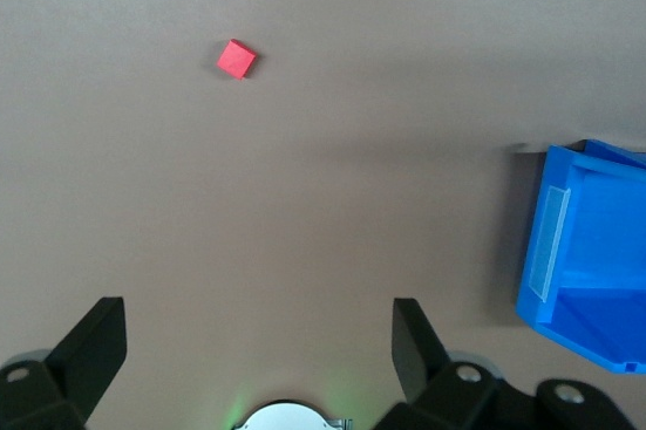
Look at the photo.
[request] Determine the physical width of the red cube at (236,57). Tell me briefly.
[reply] A gripper closing on the red cube at (236,57) needs an opening of about 3.6 cm.
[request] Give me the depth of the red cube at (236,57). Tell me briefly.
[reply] In camera coordinates, the red cube at (236,57) has a depth of 54.1 cm.
